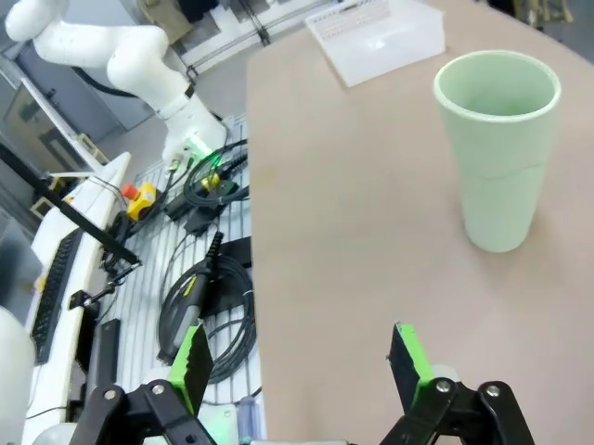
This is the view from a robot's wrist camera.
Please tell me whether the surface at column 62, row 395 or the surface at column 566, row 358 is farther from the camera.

The surface at column 62, row 395.

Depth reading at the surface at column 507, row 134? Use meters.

0.163 m.

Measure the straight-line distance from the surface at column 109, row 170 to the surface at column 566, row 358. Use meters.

1.275 m.

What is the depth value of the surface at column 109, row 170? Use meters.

1.054 m.

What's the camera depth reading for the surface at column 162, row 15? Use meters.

2.785 m.

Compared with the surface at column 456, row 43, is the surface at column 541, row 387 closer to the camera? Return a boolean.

True

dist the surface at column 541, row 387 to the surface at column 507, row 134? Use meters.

0.192 m.

